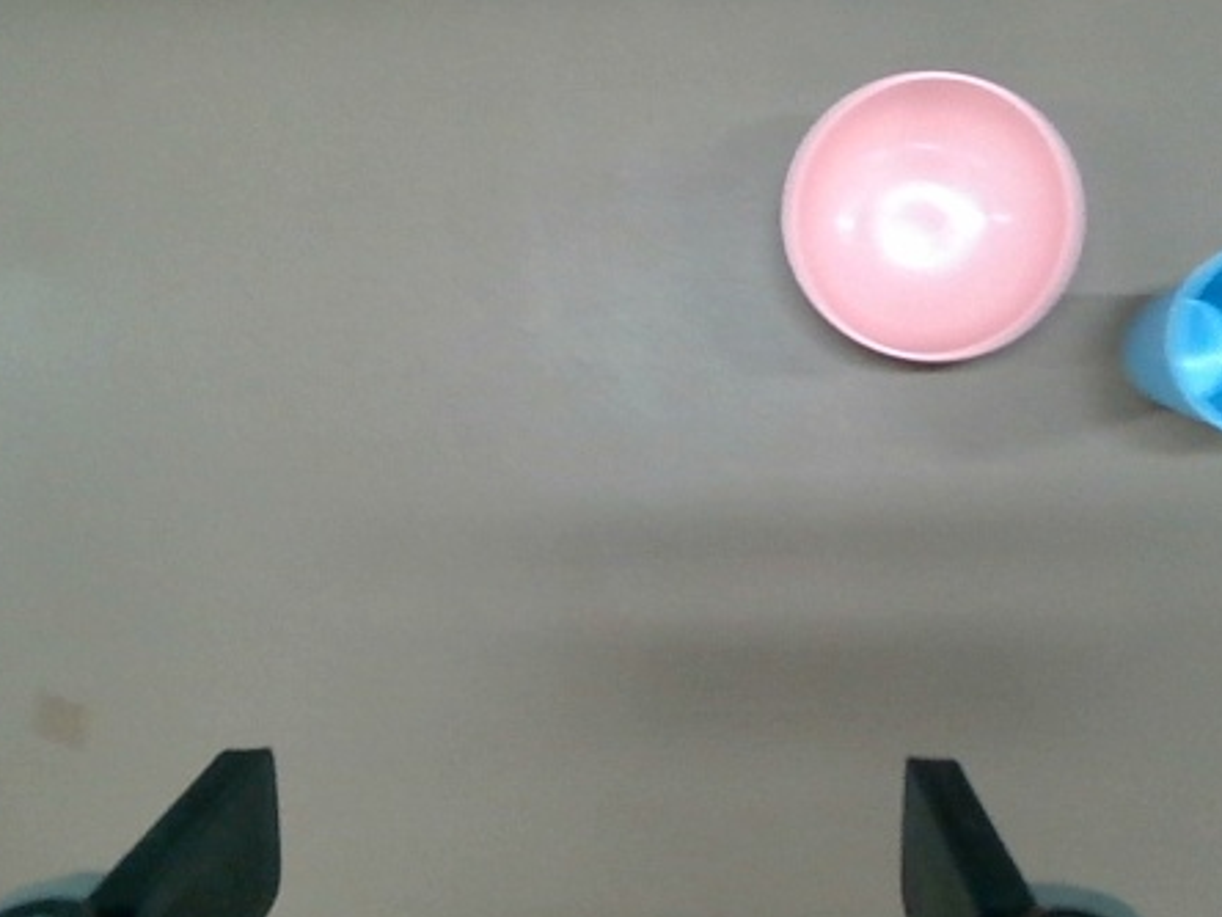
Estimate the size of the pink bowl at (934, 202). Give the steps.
Physical size ≈ 14.1 cm
Opposite edges: (783, 216), (1083, 216)
Apparent size = 1083 − 783 = 300 px
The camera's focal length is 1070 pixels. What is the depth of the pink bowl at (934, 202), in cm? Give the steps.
Distance = focal length × physical size ÷ apparent size = 1070 × 14.1 ÷ 300 = 50.3 cm
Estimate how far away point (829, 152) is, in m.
0.522
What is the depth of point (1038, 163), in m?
0.512
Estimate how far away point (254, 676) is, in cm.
58.4
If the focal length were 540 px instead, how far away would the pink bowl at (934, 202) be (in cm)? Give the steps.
Distance = focal length × physical size ÷ apparent size = 540 × 14.1 ÷ 300 = 25.4 cm
